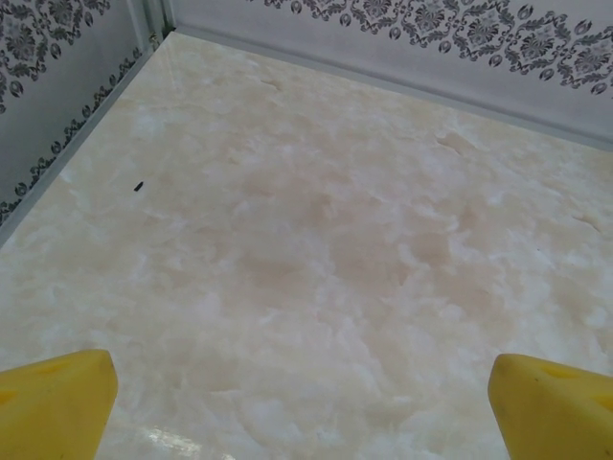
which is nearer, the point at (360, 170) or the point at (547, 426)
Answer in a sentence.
Of the point at (360, 170) and the point at (547, 426), the camera is closer to the point at (547, 426).

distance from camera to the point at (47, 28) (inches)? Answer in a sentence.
The estimated depth of the point at (47, 28) from the camera is 14.1 inches.

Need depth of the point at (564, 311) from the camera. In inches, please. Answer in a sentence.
The range from the camera to the point at (564, 311) is 12.9 inches.

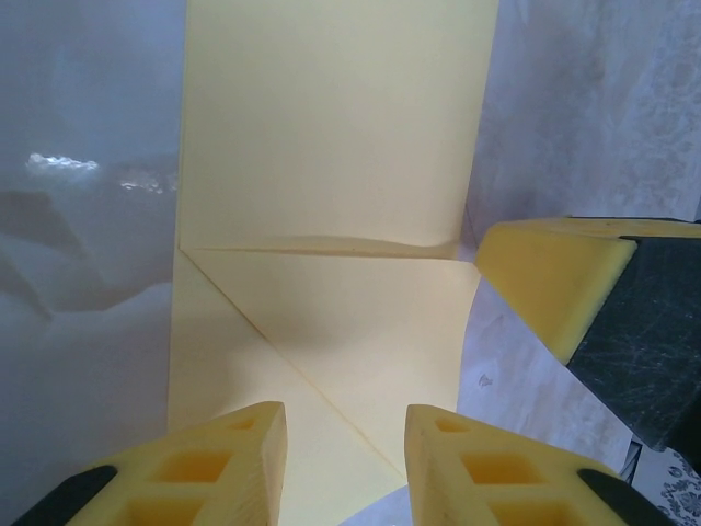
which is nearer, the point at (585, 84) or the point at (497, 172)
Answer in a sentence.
Of the point at (585, 84) and the point at (497, 172), the camera is closer to the point at (497, 172).

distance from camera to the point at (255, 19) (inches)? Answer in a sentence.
The estimated depth of the point at (255, 19) from the camera is 3.2 inches.

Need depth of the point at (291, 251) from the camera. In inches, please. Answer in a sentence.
The range from the camera to the point at (291, 251) is 4.0 inches.

